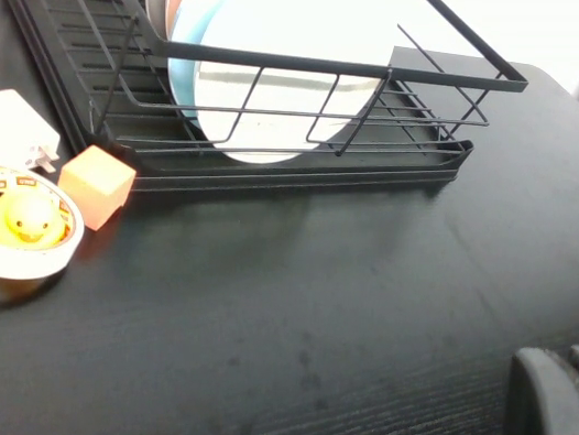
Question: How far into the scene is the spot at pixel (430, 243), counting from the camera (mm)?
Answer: 643 mm

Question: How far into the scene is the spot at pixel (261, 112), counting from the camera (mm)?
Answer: 563 mm

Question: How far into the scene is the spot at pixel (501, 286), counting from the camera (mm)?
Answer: 637 mm

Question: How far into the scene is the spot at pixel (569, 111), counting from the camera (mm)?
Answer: 1091 mm

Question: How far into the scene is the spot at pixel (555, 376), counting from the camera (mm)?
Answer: 97 mm

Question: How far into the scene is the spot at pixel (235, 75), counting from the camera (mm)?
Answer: 553 mm

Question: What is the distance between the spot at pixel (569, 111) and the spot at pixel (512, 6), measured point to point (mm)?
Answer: 199 mm

